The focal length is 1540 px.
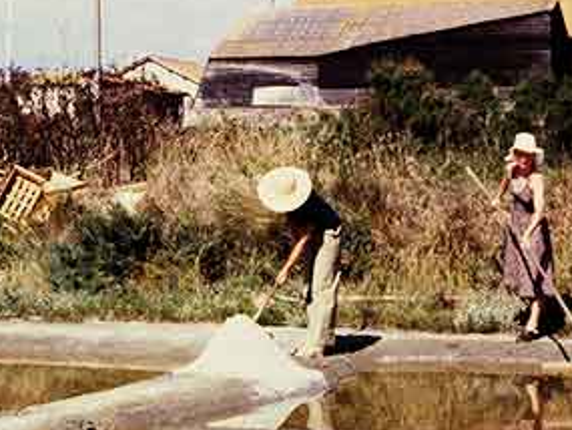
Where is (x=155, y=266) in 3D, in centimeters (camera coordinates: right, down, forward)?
(-130, 51, 1533)

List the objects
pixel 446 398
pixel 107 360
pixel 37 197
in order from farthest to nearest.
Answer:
pixel 37 197 → pixel 107 360 → pixel 446 398

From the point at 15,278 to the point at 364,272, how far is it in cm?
361

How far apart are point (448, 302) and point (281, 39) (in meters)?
27.3

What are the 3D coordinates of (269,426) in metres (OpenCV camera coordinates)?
(-0.10, 1.25, 9.15)

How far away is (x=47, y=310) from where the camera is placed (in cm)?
1405

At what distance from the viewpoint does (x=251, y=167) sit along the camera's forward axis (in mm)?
16169

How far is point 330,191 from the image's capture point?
15639 millimetres

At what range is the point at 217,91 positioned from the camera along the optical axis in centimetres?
4101

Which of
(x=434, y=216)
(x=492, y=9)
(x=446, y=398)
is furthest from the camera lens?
(x=492, y=9)

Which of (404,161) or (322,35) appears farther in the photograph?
(322,35)

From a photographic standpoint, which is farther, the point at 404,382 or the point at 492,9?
the point at 492,9

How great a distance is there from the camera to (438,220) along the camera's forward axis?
49.2 feet

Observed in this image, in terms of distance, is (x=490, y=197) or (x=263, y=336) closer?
(x=263, y=336)

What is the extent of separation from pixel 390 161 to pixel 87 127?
8241 millimetres

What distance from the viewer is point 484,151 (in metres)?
21.9

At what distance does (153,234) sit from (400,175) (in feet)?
8.72

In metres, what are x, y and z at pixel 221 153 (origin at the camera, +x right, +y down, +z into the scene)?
(-0.71, -0.68, 17.04)

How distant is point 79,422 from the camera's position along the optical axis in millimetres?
8766

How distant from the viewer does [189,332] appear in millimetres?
12929

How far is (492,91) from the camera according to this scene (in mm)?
32044

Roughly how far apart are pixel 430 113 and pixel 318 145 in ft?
36.6

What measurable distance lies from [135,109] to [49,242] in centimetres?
751
